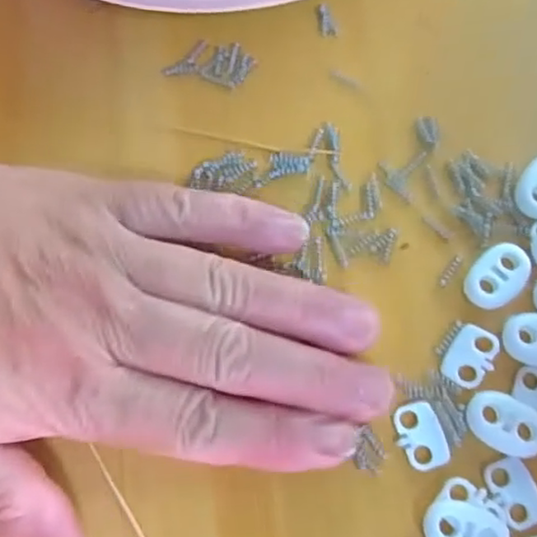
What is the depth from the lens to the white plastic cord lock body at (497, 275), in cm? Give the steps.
Opposite edges: (521, 248), (472, 303)
Physical span across the line of sight ≈ 2.2 cm
Span in the image = √((521 - 472)² + (303 - 248)²) = 74 px
Focal length ≈ 660 px
Distance from the camera = focal length · physical span / span in the image = 660 · 2.2 / 74 = 19.6 cm
